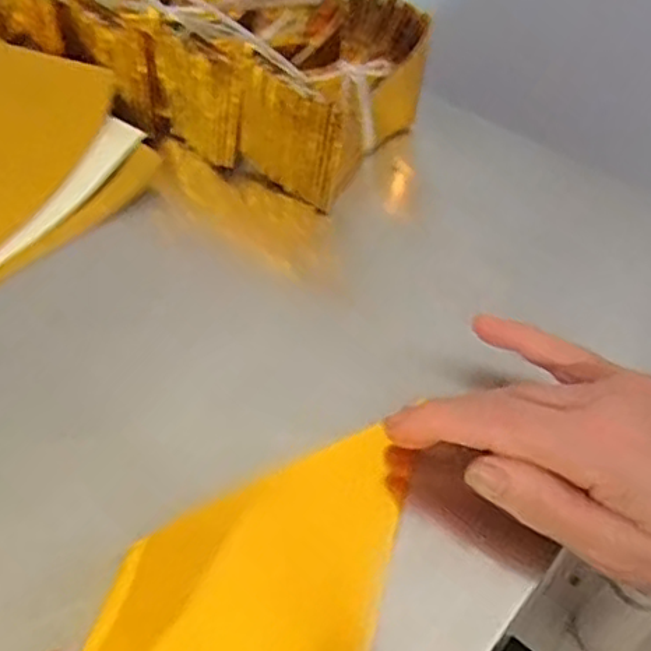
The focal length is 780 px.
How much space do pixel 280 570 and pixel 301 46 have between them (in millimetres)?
292

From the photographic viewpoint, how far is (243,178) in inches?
18.07

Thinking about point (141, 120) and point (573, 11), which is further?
point (573, 11)

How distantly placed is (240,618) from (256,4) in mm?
330

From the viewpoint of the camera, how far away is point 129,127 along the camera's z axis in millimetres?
444

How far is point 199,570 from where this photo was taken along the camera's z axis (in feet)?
0.998

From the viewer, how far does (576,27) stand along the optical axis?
758 mm

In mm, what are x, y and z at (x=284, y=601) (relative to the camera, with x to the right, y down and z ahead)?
(-16, 106, 307)

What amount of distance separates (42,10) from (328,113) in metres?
0.197

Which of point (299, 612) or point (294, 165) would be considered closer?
point (299, 612)

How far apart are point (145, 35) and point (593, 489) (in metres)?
0.322

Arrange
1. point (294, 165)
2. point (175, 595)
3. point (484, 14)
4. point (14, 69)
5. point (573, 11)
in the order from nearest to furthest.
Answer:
point (175, 595), point (294, 165), point (14, 69), point (573, 11), point (484, 14)

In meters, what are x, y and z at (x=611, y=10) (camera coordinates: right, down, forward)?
(0.262, -0.289, 0.701)

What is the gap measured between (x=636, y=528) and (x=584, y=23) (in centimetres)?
60.9

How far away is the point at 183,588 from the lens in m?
0.300

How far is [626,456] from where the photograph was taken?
0.913 feet

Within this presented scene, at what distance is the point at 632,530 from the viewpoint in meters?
0.277

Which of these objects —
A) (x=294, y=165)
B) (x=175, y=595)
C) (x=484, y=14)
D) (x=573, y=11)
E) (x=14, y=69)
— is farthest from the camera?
(x=484, y=14)

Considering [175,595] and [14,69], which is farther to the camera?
[14,69]

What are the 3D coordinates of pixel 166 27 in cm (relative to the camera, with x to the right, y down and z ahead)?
(-8.5, -16.0, 41.4)

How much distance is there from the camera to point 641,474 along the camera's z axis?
0.277m

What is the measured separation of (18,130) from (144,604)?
1.462 feet

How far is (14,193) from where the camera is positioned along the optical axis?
636 millimetres
